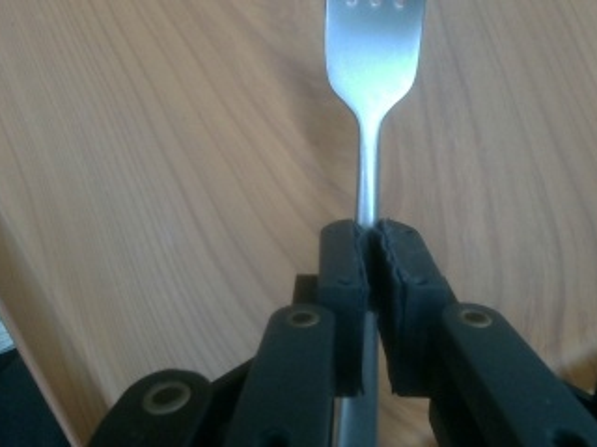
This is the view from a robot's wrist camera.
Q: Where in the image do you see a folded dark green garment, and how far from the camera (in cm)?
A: I can't tell, because I don't see any folded dark green garment.
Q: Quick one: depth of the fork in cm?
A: Roughly 8.7 centimetres from the viewpoint.
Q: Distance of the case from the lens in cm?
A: I can't tell, because I don't see any case.
